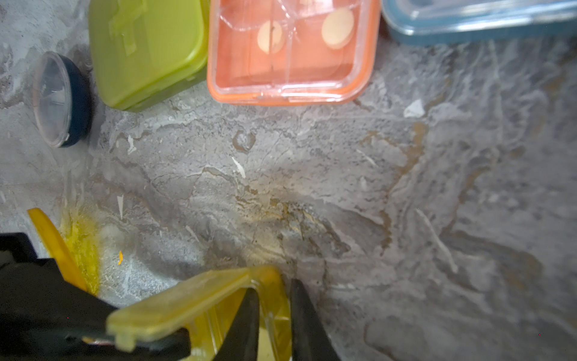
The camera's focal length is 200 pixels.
Q1. If the round dark pillbox at (59, 100) were pushed a little toward the right edge of the frame, would it get farther from the centre?
A1. no

Q2. If a pointer landed on the round dark pillbox at (59, 100) when it was meant for the light blue pillbox at (468, 22), which direction would correct it, right or left?
A2. right

Q3. If an outpainting tool extended the scene outward past the light blue pillbox at (468, 22), away from the lime-green square pillbox at (146, 53), which border would grow, left or right?
A3. right

Q4. Does the right side of the frame lie nearer to the lime-green square pillbox at (146, 53) than the left side does?
A4. no

